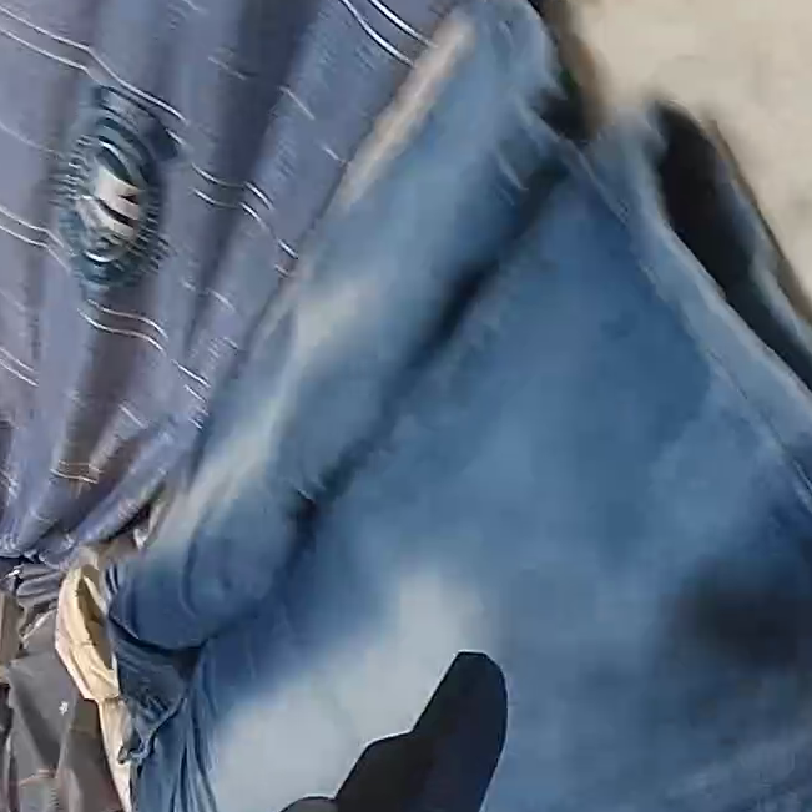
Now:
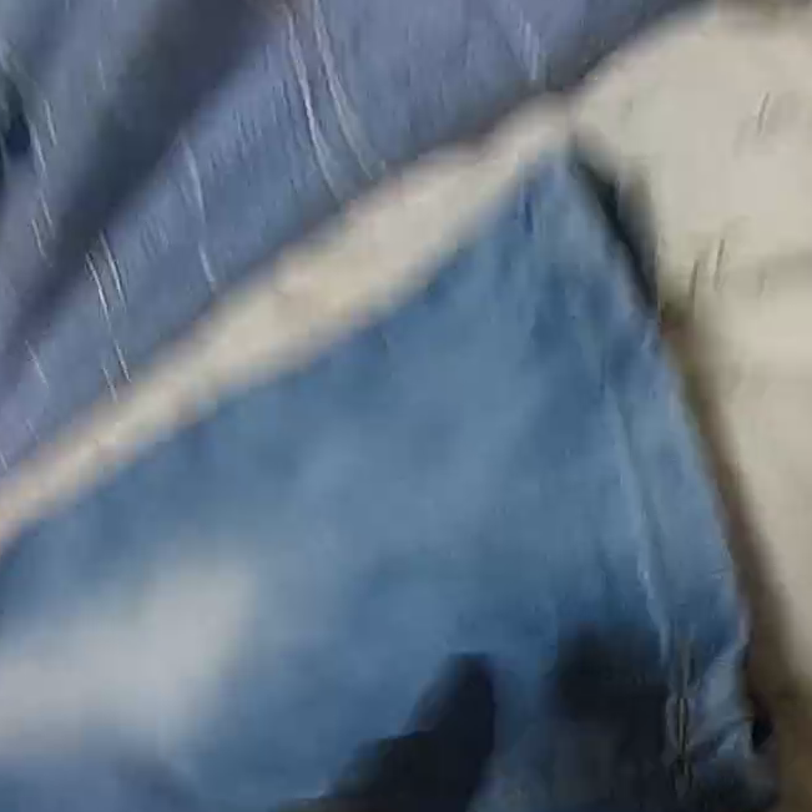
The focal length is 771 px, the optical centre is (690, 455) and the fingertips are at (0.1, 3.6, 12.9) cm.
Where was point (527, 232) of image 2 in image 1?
[510, 29]
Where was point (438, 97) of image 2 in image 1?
out of view
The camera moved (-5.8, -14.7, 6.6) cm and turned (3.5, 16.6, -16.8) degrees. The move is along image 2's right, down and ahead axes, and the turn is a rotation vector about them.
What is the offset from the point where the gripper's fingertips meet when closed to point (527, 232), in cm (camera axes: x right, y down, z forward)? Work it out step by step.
Match in image 1: (510, 29)
Lens distortion: too large to triangulate
Estimated depth ≈ 18.8 cm
Right of the camera ≈ -4.2 cm
Down from the camera ≈ -5.7 cm
Offset = (right, down, depth) - fingertips = (-4.2, -5.7, 18.8) - (0.1, 3.6, 12.9) = (-4.3, -9.3, 5.9) cm
Would the fingertips close on that exact spot? no
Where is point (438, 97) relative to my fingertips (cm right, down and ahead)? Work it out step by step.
Match in image 1: out of view, so can't triangulate
Estimated depth ≈ 24.5 cm
Right of the camera ≈ -9.1 cm
Down from the camera ≈ -12.9 cm
Offset = (right, down, depth) - fingertips = (-9.1, -12.9, 24.5) - (0.1, 3.6, 12.9) = (-9.2, -16.5, 11.6) cm
Would the fingertips close on that exact spot? no
